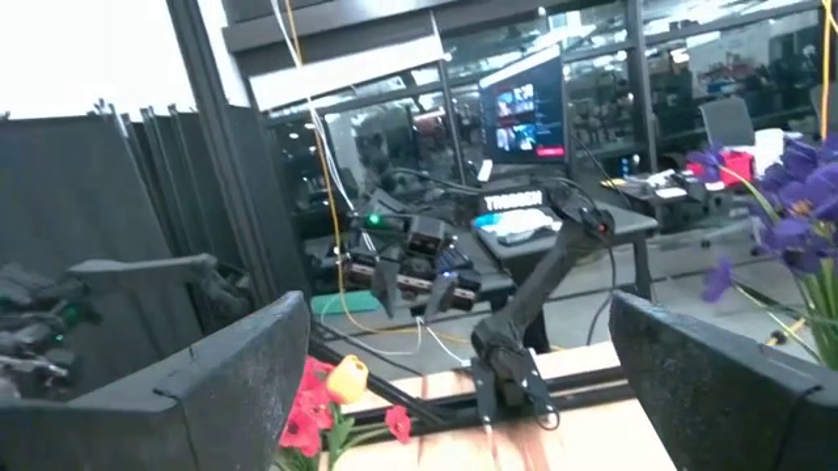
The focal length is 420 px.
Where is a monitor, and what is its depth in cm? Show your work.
Location: (521, 97)
Endpoints: (519, 60), (526, 163)
Span in pixels = √((526 - 519)² + (163 - 60)²) = 103 px
True span ≈ 30.9 cm
Depth = focal length × true span / span in pixels = 420 × 30.9 / 103 = 126.0 cm
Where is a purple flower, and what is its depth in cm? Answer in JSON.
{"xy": [720, 280], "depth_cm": 30.7}
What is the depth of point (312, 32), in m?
3.132
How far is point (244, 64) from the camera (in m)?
3.266
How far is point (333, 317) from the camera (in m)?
3.488
